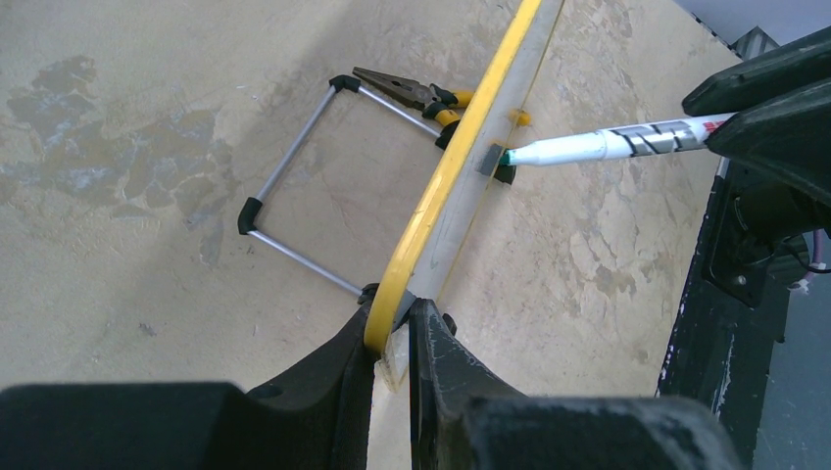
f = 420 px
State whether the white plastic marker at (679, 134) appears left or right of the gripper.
right
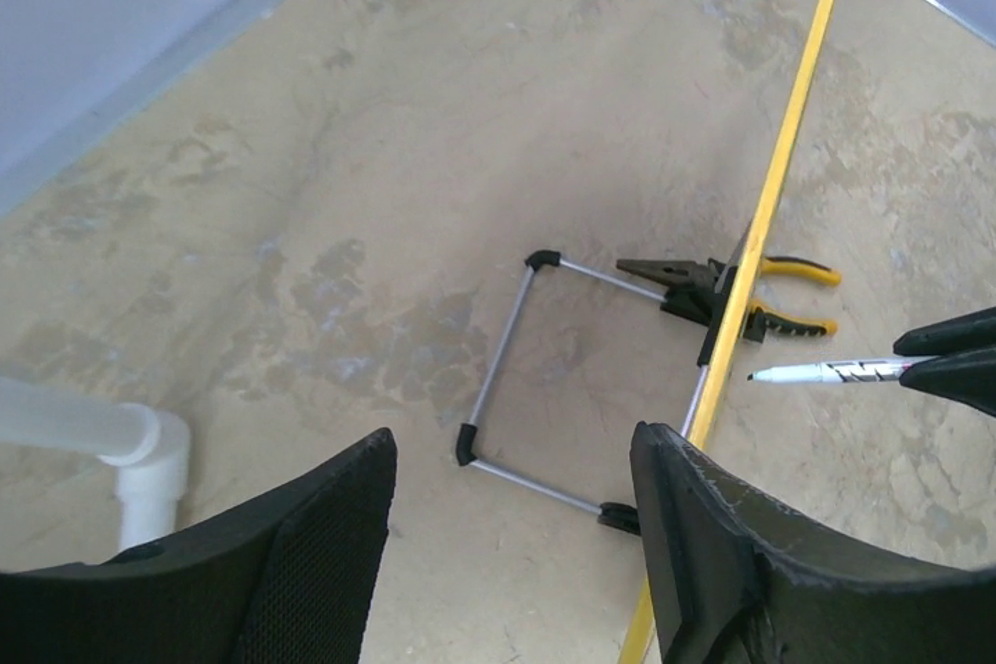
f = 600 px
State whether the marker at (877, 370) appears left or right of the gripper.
right
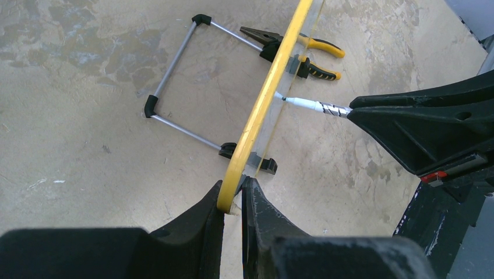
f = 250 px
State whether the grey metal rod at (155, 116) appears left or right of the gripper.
left
